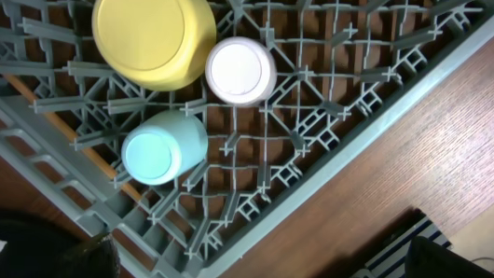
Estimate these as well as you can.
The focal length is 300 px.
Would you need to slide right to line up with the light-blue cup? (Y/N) N
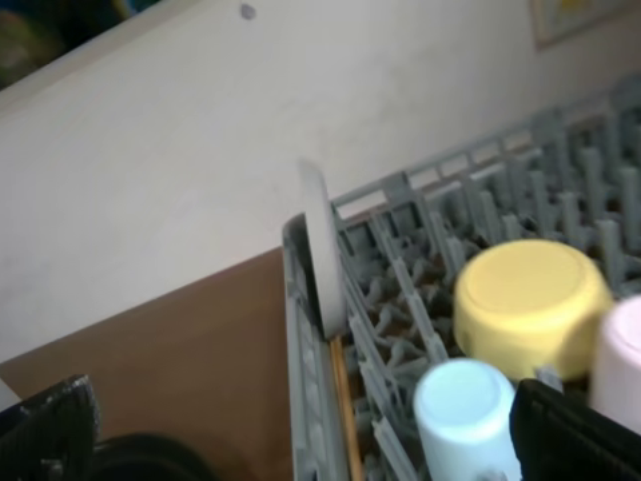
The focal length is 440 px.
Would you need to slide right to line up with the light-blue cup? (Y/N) Y
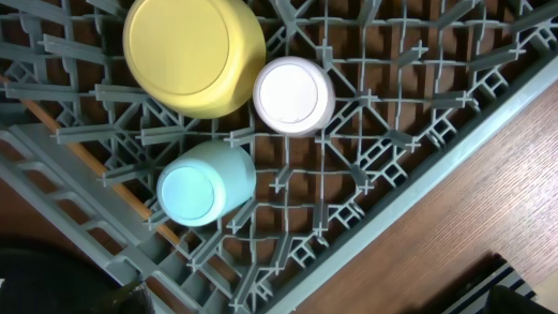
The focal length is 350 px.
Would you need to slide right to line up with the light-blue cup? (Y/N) N
